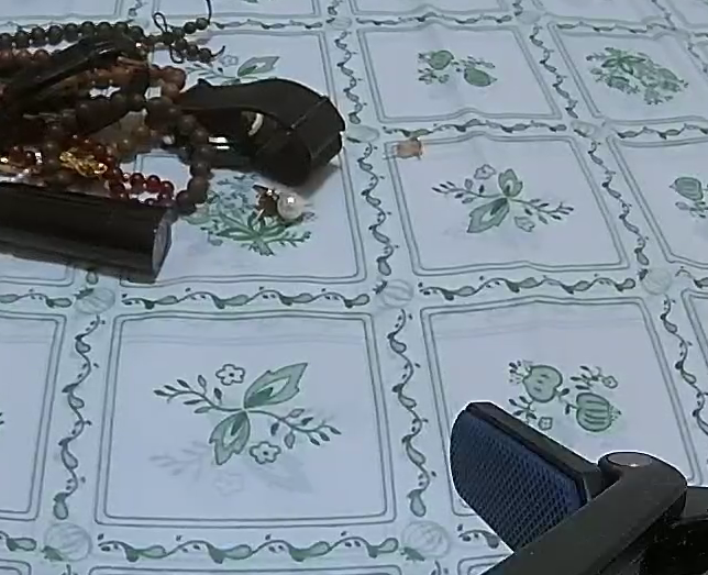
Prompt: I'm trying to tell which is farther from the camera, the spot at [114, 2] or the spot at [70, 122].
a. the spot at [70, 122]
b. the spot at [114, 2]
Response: b

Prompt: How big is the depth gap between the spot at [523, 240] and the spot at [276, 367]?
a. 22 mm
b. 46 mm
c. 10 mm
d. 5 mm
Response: b

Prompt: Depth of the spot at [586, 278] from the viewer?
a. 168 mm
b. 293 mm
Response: b

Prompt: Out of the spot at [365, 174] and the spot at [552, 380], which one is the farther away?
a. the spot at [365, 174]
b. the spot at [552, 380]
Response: a

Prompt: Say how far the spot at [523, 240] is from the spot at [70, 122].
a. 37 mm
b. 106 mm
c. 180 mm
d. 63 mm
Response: c

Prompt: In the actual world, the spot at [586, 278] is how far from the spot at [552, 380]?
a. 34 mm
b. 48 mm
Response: b

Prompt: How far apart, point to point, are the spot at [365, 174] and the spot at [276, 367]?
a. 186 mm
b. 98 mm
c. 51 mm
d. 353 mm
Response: b

